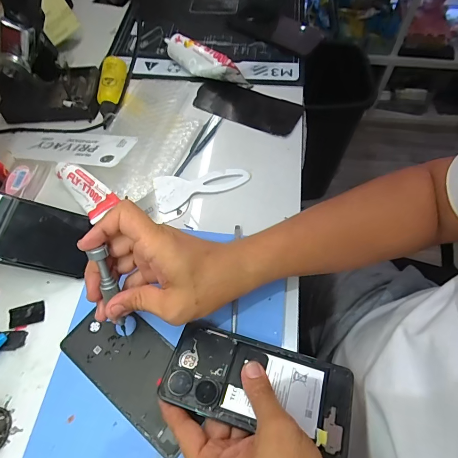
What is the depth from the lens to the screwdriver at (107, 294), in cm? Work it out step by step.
Edges: (95, 247), (125, 335)
Real size across the line of sight: about 8.6 cm
Apparent size = sqrt((125 - 95)^2 + (335 - 247)^2) = 93 px
Focal length: about 330 px
Depth = focal length * real size / apparent size = 330 * 8.6 / 93 = 30.5 cm
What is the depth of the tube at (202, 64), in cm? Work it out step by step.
Edges: (166, 45), (251, 85)
Real size across the line of sight: about 15.5 cm
Apparent size = sqrt((251 - 166)^2 + (85 - 45)^2) = 94 px
Depth = focal length * real size / apparent size = 330 * 15.5 / 94 = 54.4 cm
